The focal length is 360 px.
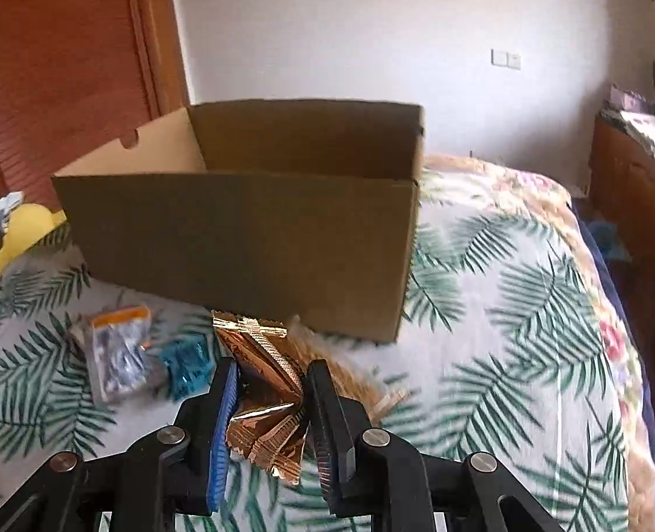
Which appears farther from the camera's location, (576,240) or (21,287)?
(576,240)

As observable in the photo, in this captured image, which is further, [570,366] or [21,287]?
[21,287]

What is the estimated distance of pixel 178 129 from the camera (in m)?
0.409

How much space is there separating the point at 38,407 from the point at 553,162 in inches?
92.17

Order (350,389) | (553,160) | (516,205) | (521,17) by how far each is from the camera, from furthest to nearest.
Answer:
(553,160), (521,17), (516,205), (350,389)

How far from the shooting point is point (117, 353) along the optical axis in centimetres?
21.8

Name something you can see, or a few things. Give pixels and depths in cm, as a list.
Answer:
- gold packet (266, 402): 10.9 cm

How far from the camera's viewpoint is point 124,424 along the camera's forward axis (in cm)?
19.0

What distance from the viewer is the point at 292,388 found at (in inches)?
4.34

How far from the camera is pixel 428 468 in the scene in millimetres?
72

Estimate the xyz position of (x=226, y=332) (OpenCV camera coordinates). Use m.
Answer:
(-0.035, 0.023, 0.119)

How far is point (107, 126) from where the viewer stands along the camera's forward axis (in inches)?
37.67

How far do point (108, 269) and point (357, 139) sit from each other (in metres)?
0.303

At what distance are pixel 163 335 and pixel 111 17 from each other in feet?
3.990

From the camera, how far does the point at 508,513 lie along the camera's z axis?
0.055 metres

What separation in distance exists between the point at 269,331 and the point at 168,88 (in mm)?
2256

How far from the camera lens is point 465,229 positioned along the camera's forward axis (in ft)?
1.236

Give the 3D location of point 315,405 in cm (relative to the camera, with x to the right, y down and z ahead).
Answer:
(-0.3, 3.9, 9.5)
